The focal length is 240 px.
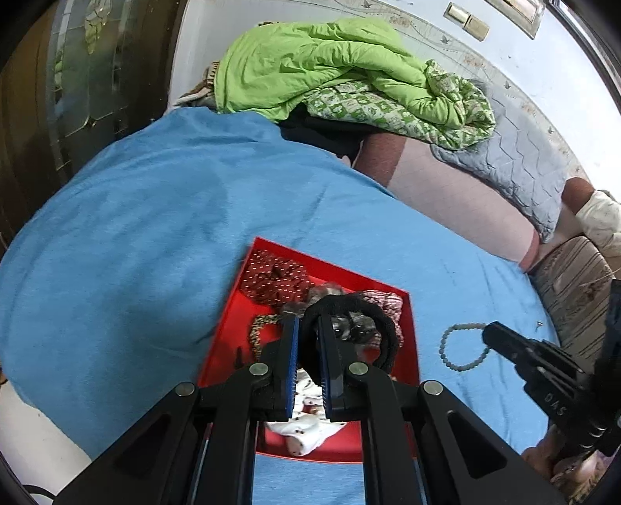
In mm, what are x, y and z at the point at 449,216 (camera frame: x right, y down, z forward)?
(417, -112, 636)

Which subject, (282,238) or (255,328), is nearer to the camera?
(255,328)

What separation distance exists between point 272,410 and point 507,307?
0.684 metres

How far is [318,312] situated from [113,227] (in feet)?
1.031

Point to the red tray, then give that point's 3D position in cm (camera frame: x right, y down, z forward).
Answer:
(409, 330), at (13.2, 10.4, 29.0)

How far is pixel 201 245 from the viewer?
293 millimetres

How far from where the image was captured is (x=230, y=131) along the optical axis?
50.5 cm

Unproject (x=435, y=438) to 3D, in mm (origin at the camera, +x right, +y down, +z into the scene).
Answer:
(34, 49, 44)

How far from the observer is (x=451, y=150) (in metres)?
0.571

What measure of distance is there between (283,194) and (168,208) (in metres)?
0.205

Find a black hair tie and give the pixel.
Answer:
(351, 330)

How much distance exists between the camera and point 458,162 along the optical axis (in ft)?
1.832

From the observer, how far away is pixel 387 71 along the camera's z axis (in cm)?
48.6

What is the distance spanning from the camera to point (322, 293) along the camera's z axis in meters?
0.252

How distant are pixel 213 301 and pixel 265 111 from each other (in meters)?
0.523

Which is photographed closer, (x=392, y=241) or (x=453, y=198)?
(x=392, y=241)

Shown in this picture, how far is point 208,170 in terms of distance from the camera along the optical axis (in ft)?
1.305

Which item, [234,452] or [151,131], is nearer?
[234,452]

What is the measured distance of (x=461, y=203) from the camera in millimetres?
605
